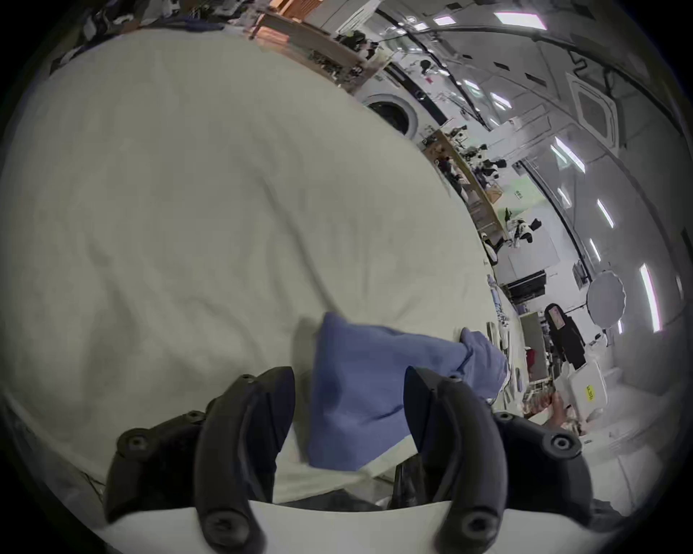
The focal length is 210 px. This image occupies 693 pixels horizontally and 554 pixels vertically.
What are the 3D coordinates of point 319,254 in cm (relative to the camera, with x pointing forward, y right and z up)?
(19.8, -2.7, 2.3)

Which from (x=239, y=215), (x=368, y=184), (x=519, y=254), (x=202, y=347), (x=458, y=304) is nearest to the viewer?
(x=202, y=347)

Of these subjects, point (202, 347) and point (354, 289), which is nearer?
point (202, 347)

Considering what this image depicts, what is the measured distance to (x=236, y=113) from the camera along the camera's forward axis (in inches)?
7.48

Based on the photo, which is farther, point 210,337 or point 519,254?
point 519,254

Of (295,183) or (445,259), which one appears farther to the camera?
(445,259)

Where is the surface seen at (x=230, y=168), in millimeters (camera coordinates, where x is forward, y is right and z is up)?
(162, -114, 107)

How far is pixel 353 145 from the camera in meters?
0.363

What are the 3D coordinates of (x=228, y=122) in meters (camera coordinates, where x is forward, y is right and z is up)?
(0.176, -0.145, 0.191)

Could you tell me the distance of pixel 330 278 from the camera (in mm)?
196

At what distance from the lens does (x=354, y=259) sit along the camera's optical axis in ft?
0.756

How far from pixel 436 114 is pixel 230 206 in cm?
150.5

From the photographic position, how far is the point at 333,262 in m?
0.206

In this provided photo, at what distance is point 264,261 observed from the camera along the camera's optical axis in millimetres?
156

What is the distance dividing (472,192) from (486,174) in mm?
543

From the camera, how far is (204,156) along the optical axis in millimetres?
145

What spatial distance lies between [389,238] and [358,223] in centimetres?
6.2

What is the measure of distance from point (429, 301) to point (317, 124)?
37.2 cm

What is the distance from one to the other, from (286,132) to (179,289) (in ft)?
0.841

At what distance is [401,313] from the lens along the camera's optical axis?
250 millimetres

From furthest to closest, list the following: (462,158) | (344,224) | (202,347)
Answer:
(462,158) → (344,224) → (202,347)

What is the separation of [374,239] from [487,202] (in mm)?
1990

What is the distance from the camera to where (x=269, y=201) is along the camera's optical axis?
7.12 inches
